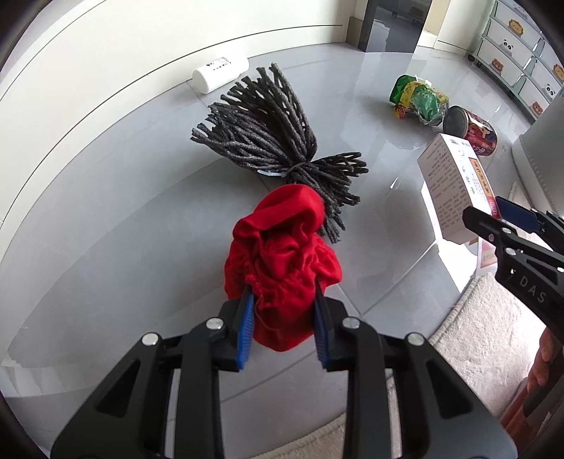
Point (353, 90) is further than point (190, 227) by how much? Reply in plain English. The camera's distance to point (353, 90) is greater than its distance to point (190, 227) by 3.3 inches.
I need the actual distance from point (289, 410) to point (377, 140), not the on-screen one. Reply in plain English. Taking depth into account, point (289, 410) and point (377, 140) are 11.9 inches apart.
What's the range from the camera to point (172, 353)? Reply in plain English. From where the picture was taken, point (172, 353) is about 2.4 inches away.
what's the gap in depth from point (155, 267) to point (233, 64)
Reply in plain English. Seen from the camera, point (233, 64) lies further off than point (155, 267) by about 2.8 inches.
How far is point (289, 410) from me, looking through this camera? Reply in plain English. The depth at point (289, 410) is 5.3 inches.
Along the viewing direction, how far away is point (377, 140)? Reply in plain English. Looking through the camera, point (377, 140) is about 9.2 inches away.
In three-dimensional space, how far apart are point (233, 64) and point (155, 267)? Reply in plain English. Between point (233, 64) and point (155, 267), the distance is 11.6 inches.
